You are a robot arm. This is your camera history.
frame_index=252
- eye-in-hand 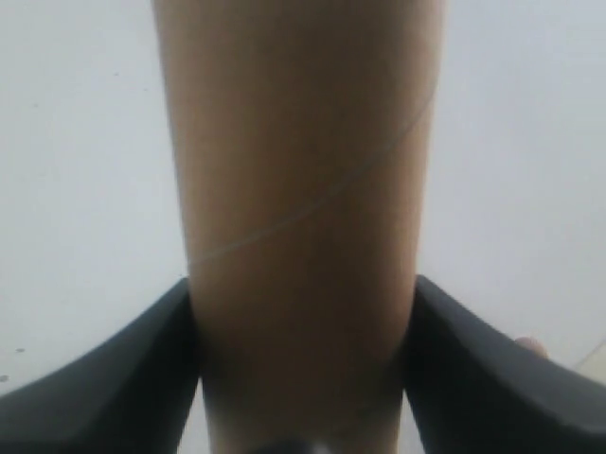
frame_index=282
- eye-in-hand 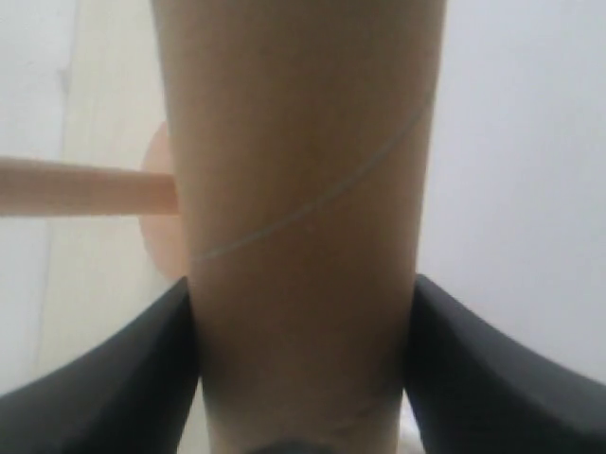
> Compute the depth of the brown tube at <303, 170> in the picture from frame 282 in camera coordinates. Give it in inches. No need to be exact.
3
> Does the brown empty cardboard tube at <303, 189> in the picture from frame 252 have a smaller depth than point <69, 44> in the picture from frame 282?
Yep
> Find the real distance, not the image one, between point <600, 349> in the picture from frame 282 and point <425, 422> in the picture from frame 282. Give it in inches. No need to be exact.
5
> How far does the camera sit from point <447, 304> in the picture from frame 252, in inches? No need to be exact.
4
